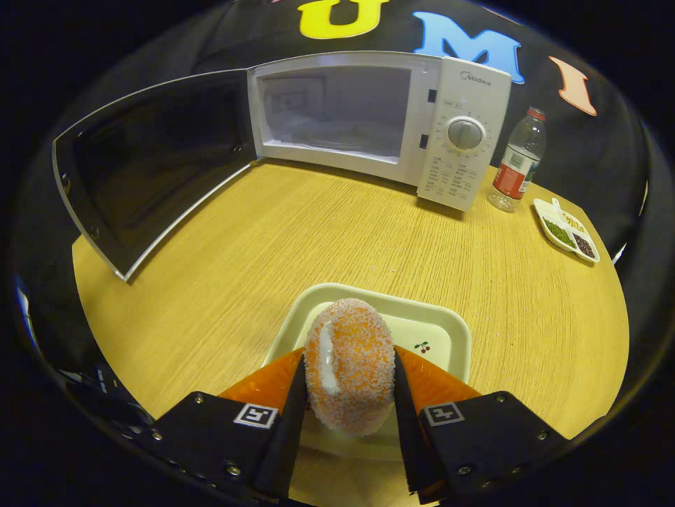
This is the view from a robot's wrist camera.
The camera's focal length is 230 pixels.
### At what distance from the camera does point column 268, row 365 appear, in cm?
11.2 centimetres

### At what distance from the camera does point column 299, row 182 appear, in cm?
33.7 centimetres

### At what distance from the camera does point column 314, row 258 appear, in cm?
23.2 centimetres

